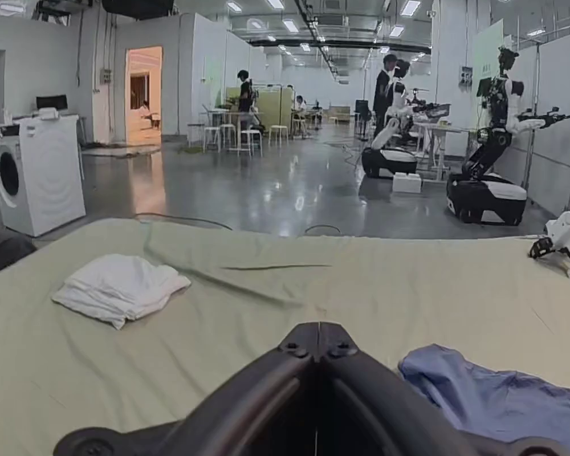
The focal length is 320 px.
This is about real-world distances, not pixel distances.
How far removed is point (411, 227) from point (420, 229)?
0.253 ft

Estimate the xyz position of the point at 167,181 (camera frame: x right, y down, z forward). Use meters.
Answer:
(-1.433, -0.535, 3.762)

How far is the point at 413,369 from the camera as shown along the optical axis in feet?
1.433

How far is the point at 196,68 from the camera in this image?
6.233 m

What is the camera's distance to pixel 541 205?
258.7 centimetres

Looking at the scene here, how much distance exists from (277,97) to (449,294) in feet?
20.818

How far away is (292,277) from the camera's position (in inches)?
30.51

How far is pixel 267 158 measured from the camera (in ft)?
16.792

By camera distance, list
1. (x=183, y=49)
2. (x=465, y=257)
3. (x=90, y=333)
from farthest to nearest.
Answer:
(x=183, y=49), (x=465, y=257), (x=90, y=333)

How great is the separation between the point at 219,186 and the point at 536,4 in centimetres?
774.9

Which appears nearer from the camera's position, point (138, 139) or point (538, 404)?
point (538, 404)

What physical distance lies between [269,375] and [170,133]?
741.0 centimetres

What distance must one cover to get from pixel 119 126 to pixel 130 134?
1.056 feet

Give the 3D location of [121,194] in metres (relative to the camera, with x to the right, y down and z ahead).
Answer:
(-1.803, -0.328, 3.269)

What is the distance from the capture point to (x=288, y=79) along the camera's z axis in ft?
22.062

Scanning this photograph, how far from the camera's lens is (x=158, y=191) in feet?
11.037

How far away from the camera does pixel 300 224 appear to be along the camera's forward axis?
2533mm

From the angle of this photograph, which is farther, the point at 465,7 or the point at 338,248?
the point at 465,7

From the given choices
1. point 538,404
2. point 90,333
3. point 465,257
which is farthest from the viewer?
point 465,257

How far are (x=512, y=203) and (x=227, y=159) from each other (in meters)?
4.026

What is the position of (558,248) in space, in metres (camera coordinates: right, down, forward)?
(0.824, 0.089, 0.746)

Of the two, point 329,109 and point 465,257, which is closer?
point 465,257

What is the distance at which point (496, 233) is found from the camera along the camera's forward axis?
2.178m
